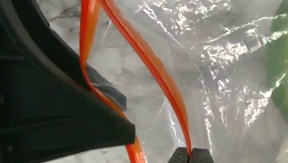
- which nearer the surface at [260, 26] or the surface at [31, 96]: The surface at [31, 96].
- d_depth(the surface at [249, 57], the surface at [1, 46]): 0.11 m.
- the zip-top bag at [210, 46] to the surface at [249, 57] dist: 0.04 m.
- the zip-top bag at [210, 46]/the surface at [63, 127] closer to camera: The surface at [63, 127].
- further back: the surface at [86, 131] or the surface at [212, 128]: The surface at [212, 128].
